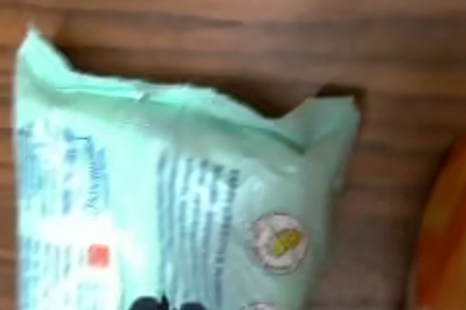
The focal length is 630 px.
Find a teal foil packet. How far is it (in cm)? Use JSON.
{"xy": [177, 188], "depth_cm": 13.3}
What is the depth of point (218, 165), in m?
0.129
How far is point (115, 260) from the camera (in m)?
0.143
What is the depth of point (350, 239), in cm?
15.0
